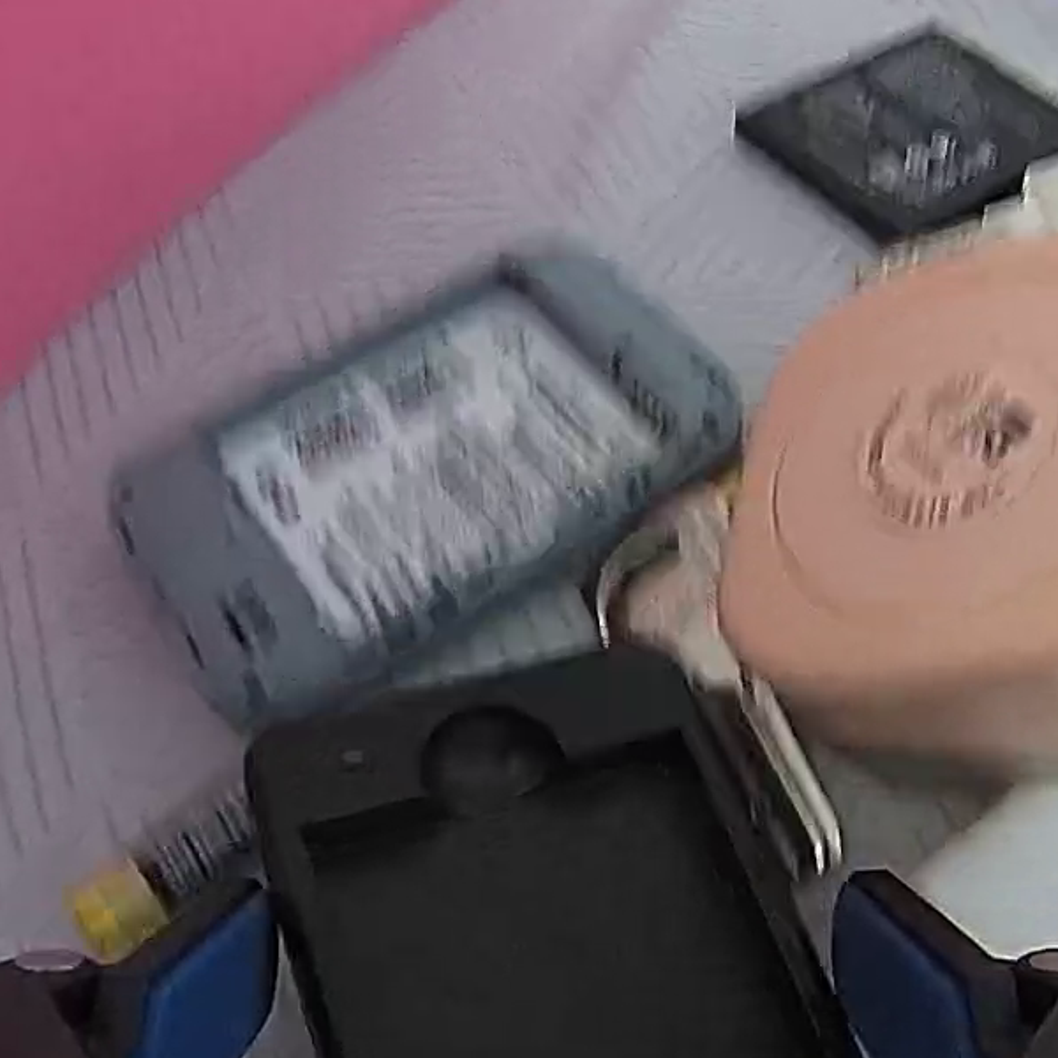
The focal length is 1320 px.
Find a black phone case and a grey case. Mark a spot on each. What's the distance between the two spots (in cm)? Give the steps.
Black phone case: at (551, 976), depth ≈ 15.4 cm
Grey case: at (427, 482), depth ≈ 20.8 cm
Offset across the image ≈ 6.7 cm
Depth offset = 20.8 − 15.4 = 5.4 cm
Total distance = √(offset across the image² + depth offset²) = √(6.7² + 5.4²) = 8.6 cm
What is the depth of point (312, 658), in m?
0.188
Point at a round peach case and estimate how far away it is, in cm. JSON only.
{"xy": [991, 517], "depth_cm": 15.2}
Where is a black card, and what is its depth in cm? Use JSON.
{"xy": [921, 129], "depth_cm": 25.5}
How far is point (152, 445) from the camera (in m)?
0.227
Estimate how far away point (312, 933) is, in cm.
15.2
